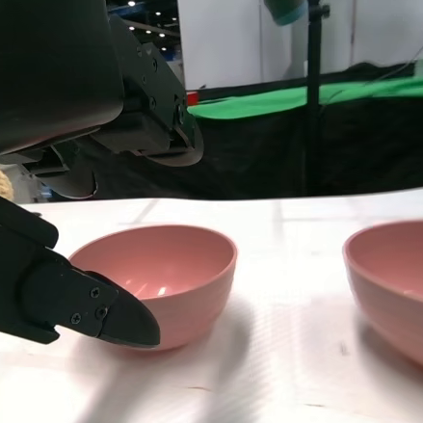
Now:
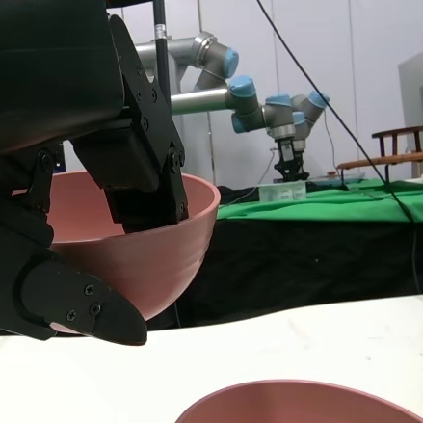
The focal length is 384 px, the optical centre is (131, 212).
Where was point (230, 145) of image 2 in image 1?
[379, 14]
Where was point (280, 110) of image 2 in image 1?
out of view
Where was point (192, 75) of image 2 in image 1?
out of view
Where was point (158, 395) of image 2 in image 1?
[305, 241]
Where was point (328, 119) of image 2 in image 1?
out of view
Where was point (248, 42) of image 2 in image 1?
out of view
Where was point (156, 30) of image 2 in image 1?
out of view
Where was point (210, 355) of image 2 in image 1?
[352, 217]
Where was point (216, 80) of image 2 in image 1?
out of view
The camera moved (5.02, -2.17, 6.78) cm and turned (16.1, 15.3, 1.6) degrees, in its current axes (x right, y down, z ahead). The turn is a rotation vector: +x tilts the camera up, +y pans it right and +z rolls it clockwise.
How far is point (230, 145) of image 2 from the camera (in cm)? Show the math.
In image 1: (379, 14)
Lens distortion: small
Without the rotation = (379, 14) rotated by (-16.1, -15.3, -1.6) degrees = (235, 146)
Parallax in x = 235 - 230 = 5 px, too small to triangulate
Estimated depth: about 187.9 cm
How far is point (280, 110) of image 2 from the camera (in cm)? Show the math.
In image 1: out of view, so can't triangulate
Estimated depth: about 121.8 cm
